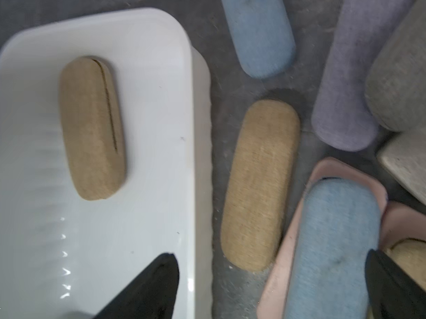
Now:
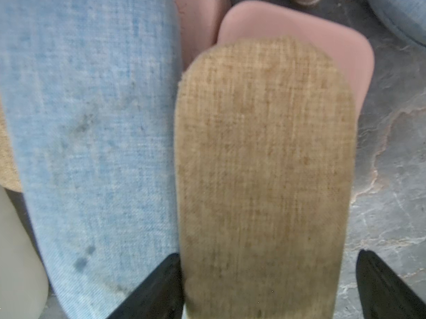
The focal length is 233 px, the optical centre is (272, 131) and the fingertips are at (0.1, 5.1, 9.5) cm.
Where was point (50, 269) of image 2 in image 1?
out of view
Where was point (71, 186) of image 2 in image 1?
[323, 288]
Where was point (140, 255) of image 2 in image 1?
out of view
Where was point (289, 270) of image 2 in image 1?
out of view
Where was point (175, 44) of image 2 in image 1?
[378, 231]
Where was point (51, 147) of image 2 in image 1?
[322, 267]
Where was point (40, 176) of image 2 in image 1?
[312, 279]
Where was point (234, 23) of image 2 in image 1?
[397, 216]
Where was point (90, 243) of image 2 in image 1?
out of view
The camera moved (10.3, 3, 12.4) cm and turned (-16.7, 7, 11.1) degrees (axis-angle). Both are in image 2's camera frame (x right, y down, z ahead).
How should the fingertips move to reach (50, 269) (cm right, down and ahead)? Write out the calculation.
Match in image 1: out of view, so can't triangulate
Depth ≈ 9.4 cm
Right of the camera ≈ -9.0 cm
Down from the camera ≈ 5.2 cm
Offset = (right, down, depth) - fingertips = (-9.0, 5.2, 9.4) - (0.1, 5.1, 9.5) = (-9.1, 0.1, -0.1) cm
Between the fingers? no
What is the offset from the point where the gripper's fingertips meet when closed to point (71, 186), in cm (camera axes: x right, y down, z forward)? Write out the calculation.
Match in image 1: (323, 288)
Lens distortion: small
Without the rotation = (323, 288) rotated by (16.7, -7, -11.1) degrees = (308, 194)
Disparity in x = 308 - 71 = 237 px
Pixels from centre = 308 - 272 = 36 px
Depth = (focal length * move right - pixels from centre * move ahead) / disparity = (233 * 10.3 - 36 * 12.4) / 237 = (2399.9 - 446.4) / 237 = 1953.5 / 237 = 8.2 cm
Right of the camera = (x - centre x) * depth / focal length = (71 - 272) * 8.2 / 233 = -7.1 cm
Down from the camera = (y - centre y) * depth / focal length = (186 - 131) * 8.2 / 233 = 1.9 cm
Offset = (right, down, depth) - fingertips = (-7.1, 1.9, 8.2) - (0.1, 5.1, 9.5) = (-7.2, -3.2, -1.3) cm
Between the fingers? no
